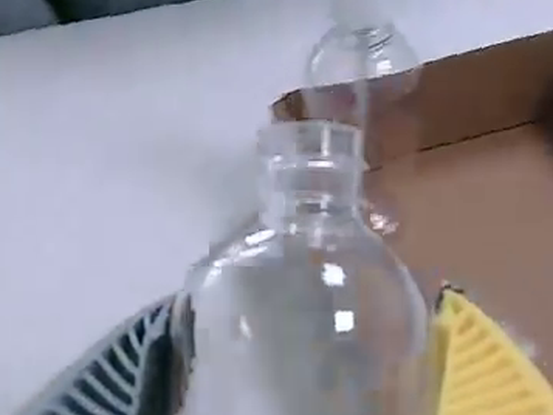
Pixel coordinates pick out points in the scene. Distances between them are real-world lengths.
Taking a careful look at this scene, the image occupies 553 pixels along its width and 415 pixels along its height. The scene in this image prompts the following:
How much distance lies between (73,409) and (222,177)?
0.880 feet

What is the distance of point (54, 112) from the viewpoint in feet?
1.35

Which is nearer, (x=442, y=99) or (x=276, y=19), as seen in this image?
(x=442, y=99)

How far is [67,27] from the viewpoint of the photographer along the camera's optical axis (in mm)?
469

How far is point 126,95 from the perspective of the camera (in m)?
0.41

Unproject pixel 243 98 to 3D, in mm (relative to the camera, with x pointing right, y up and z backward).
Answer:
(-19, 63, -398)

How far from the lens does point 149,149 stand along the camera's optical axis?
37.9cm

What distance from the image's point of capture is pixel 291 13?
0.45 m

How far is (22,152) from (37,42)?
0.11m

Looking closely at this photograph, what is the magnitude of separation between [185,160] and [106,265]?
0.07 meters

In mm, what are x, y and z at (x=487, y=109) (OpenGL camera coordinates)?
(103, 48, -343)

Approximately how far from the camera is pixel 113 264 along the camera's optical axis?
0.33 m

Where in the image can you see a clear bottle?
[299, 378]

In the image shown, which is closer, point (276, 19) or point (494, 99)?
point (494, 99)

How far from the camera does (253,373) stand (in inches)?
4.00

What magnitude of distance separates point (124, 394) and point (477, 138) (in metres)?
0.29

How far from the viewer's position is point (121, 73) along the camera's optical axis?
1.406ft
